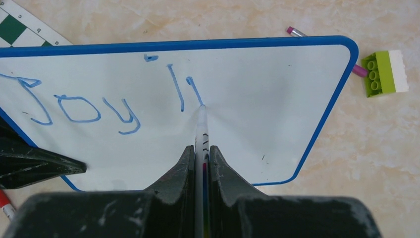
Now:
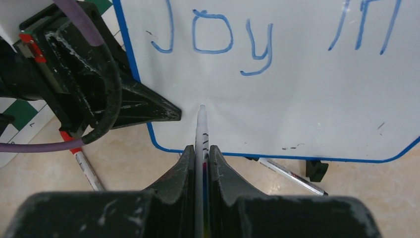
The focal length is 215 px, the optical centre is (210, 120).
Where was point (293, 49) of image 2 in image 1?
[152, 113]
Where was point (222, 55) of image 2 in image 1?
[96, 123]
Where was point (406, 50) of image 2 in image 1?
[244, 105]
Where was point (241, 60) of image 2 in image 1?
[114, 124]
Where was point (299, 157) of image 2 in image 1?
hidden
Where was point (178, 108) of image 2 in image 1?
[80, 163]
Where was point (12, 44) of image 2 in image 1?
out of view
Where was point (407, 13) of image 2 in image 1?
[227, 82]
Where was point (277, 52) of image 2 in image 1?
[140, 116]
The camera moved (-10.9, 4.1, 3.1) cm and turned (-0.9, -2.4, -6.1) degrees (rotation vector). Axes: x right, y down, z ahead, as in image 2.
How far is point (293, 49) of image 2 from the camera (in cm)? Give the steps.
In image 1: (152, 113)
Lens distortion: small
Corrected for the turn = (152, 113) rotated by (0.9, 2.4, 6.1) degrees = (163, 104)
Disparity in x = 163 - 293 = -130 px
Pixels from centre = 163 - 210 = -47 px
Depth = (focal length · move right - pixels from centre · move ahead) / disparity = (215 · (-10.9) - (-47) · 3.1) / (-130) = (-2343.5 - (-145.7)) / (-130) = -2197.8 / (-130) = 16.9 cm
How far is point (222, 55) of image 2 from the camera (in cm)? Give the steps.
In image 1: (96, 123)
Lens distortion: small
Corrected for the turn = (96, 123) rotated by (0.9, 2.4, 6.1) degrees = (108, 108)
Disparity in x = 108 - 222 = -114 px
Pixels from centre = 108 - 210 = -102 px
Depth = (focal length · move right - pixels from centre · move ahead) / disparity = (215 · (-10.9) - (-102) · 3.1) / (-114) = (-2343.5 - (-316.2)) / (-114) = -2027.3 / (-114) = 17.8 cm
